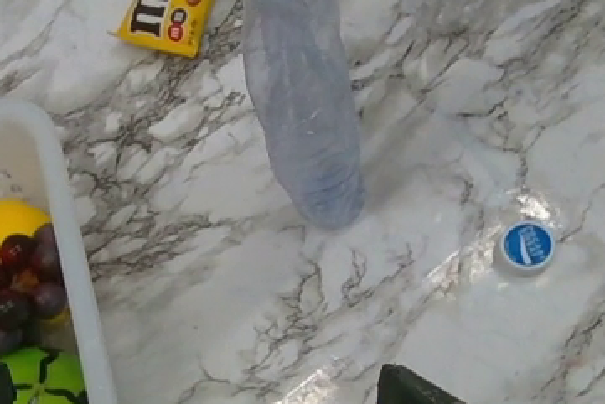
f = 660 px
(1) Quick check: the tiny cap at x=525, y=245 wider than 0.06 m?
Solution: No
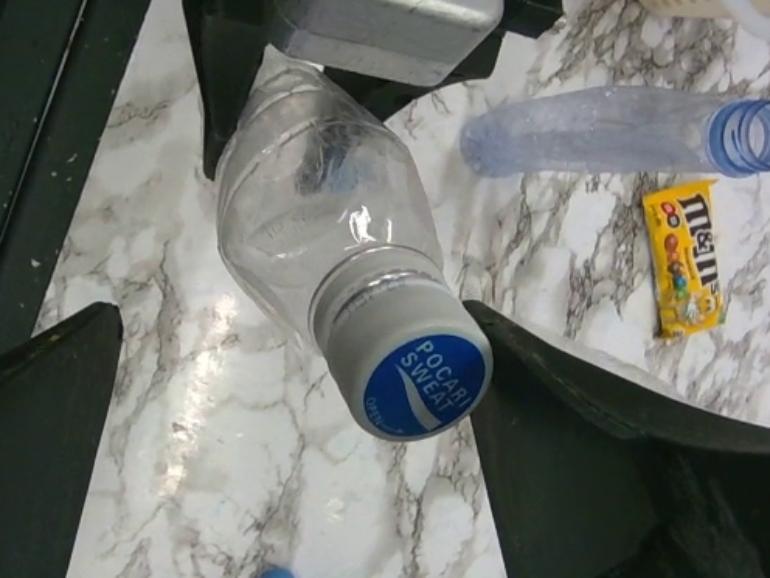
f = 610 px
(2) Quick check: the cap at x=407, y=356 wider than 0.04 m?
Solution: No
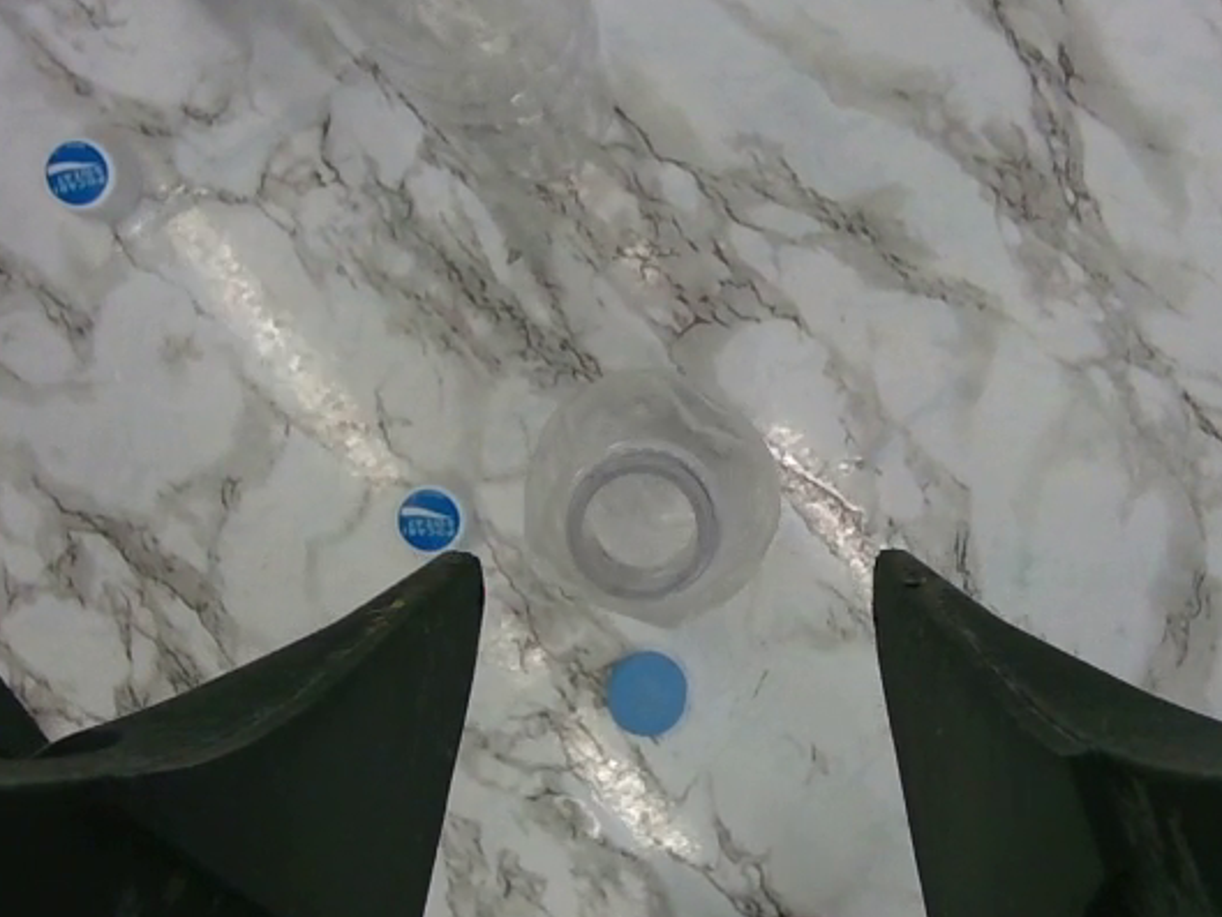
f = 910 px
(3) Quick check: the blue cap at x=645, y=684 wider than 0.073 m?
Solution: No
